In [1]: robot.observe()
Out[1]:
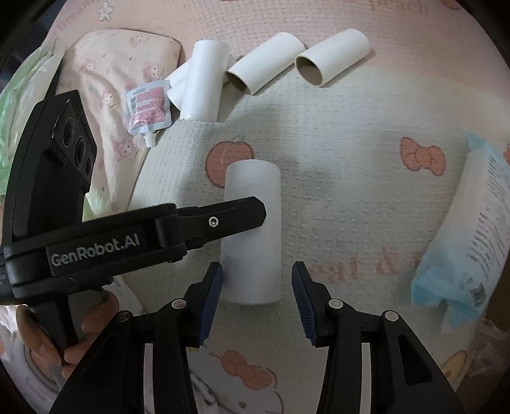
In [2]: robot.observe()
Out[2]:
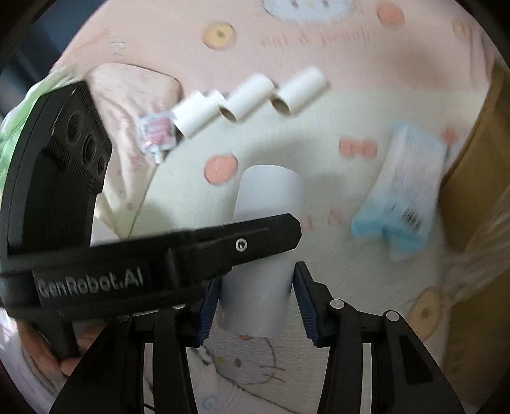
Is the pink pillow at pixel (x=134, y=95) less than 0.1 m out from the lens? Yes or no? no
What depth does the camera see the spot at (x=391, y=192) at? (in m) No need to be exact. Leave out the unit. 0.15
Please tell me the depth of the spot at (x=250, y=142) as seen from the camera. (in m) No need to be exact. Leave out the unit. 0.27
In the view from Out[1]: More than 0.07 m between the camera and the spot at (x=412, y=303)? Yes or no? yes
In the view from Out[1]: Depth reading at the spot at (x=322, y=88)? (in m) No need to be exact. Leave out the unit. 0.17
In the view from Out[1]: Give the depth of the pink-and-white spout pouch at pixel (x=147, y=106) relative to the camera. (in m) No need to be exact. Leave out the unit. 0.21
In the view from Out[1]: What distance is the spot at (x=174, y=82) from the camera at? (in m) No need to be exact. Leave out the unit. 0.21
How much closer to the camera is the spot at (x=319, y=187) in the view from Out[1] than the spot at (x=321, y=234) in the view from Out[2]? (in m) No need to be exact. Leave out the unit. 0.04
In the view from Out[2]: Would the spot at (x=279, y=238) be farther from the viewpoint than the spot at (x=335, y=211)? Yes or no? no
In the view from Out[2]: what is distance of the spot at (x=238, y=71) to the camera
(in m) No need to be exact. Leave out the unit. 0.31
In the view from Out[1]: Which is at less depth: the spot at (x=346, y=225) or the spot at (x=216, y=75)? spot at (x=346, y=225)
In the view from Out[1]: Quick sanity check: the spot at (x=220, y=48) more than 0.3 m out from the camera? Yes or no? no
